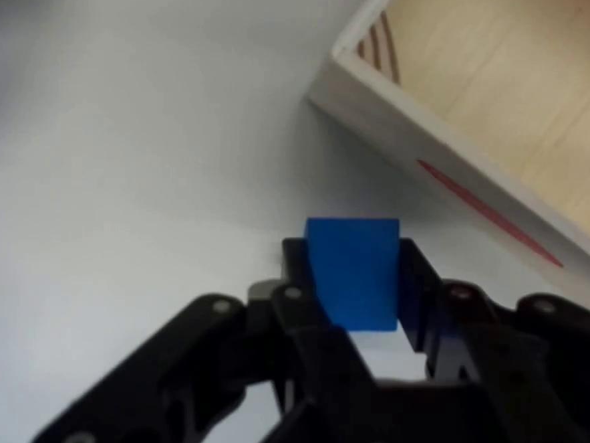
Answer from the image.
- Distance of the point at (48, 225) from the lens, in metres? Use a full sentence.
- Looking through the camera, the point at (48, 225) is about 0.176 metres away.
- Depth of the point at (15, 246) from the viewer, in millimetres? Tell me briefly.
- The depth of the point at (15, 246) is 175 millimetres.
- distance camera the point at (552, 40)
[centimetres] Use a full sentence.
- The range from the camera to the point at (552, 40) is 18.1 centimetres.
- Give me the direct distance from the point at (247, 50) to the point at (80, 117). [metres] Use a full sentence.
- The direct distance between the point at (247, 50) and the point at (80, 117) works out to 0.065 metres.
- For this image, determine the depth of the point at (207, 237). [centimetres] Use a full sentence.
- The point at (207, 237) lies at roughly 18.1 centimetres from the camera.
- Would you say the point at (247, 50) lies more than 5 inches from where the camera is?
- Yes
